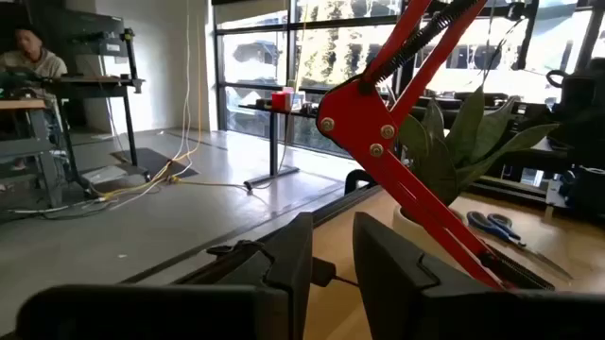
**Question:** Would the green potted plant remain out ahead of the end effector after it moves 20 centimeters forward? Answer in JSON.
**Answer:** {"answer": true}

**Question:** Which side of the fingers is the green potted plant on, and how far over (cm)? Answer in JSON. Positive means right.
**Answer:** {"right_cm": 15.4}

